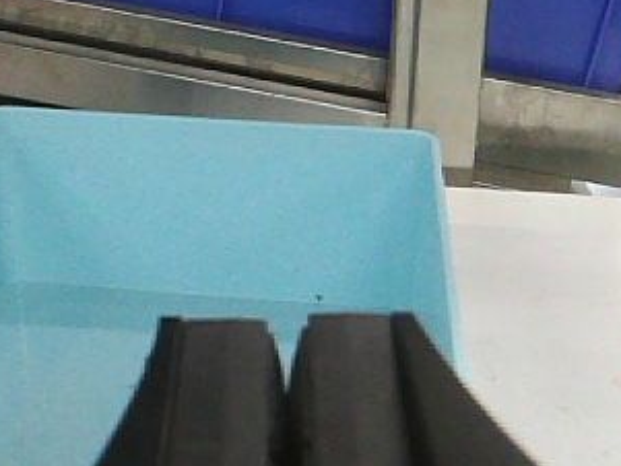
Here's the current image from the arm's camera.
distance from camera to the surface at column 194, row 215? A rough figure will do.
54 cm.

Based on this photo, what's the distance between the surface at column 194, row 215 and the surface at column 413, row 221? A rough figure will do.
11 cm.

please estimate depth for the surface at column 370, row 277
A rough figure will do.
56 cm.

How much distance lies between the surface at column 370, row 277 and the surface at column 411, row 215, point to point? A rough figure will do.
4 cm.

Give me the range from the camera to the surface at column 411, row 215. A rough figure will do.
55 cm.

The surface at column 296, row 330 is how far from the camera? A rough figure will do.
54 cm.

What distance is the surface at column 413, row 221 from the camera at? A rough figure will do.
54 cm.

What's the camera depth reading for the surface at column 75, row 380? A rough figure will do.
49 cm.

